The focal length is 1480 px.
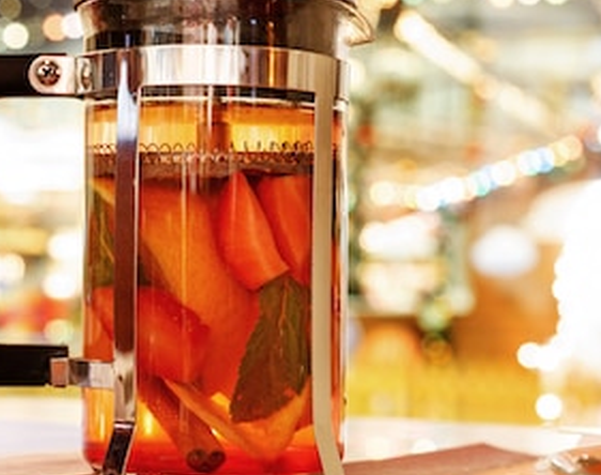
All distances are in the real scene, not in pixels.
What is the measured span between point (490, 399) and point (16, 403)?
288 centimetres

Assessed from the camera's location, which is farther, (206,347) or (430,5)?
(430,5)

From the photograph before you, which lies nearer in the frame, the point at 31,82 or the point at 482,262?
the point at 31,82

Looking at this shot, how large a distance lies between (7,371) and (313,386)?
12cm

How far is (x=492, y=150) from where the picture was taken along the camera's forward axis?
13.0ft

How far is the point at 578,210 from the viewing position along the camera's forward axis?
385 cm

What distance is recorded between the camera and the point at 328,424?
536mm

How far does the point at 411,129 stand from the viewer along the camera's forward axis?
13.1 ft

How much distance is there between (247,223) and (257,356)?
0.15 feet

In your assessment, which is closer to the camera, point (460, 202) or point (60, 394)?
point (60, 394)

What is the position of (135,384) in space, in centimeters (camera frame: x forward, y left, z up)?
(54, 6, -5)

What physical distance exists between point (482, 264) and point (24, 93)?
135 inches

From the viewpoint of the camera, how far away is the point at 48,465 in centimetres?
60

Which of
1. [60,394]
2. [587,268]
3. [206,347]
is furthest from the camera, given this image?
[587,268]

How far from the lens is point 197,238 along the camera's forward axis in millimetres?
532

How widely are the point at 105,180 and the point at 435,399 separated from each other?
3.28 m

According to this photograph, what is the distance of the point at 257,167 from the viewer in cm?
54

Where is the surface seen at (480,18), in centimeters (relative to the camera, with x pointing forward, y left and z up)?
(398, -49, 60)

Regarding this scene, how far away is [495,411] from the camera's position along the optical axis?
3762 millimetres

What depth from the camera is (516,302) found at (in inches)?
154

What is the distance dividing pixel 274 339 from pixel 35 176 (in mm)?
3918

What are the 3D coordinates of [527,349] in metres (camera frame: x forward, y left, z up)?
(3.87, -0.59, -0.30)

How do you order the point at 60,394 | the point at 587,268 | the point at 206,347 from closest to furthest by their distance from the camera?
the point at 206,347 → the point at 60,394 → the point at 587,268
